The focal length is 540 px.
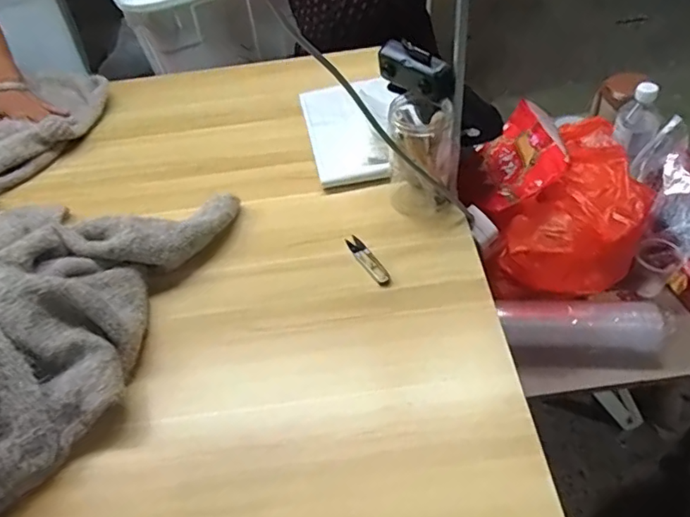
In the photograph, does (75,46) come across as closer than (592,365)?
No

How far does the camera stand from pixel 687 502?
40.98 inches

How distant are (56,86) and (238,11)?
1.680ft

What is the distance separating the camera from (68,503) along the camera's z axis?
536 millimetres

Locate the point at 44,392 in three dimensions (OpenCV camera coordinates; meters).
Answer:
(-0.305, 0.136, 0.560)

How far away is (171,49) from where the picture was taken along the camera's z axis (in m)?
1.400

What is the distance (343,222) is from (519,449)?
1.276 ft

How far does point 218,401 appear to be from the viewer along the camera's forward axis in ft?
1.950

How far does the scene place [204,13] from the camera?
52.75 inches

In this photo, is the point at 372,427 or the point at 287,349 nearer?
the point at 372,427

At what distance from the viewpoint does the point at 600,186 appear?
77.8 centimetres

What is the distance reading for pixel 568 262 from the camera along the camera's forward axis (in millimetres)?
775

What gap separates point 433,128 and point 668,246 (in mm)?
442

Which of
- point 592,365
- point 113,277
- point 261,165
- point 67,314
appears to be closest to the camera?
point 67,314

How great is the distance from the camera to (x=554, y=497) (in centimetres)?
47.7

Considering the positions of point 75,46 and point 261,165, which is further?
point 75,46

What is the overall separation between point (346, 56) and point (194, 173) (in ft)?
1.222

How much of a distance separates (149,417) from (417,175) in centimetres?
43.6

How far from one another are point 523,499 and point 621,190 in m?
0.481

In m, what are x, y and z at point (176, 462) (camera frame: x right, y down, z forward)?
(-0.170, 0.207, 0.554)

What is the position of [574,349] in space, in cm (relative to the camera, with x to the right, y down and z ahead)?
(32.3, 12.8, 75.0)

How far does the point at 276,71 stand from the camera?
1.102 m

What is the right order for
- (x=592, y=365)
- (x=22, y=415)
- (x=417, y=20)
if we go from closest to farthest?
(x=22, y=415) → (x=592, y=365) → (x=417, y=20)
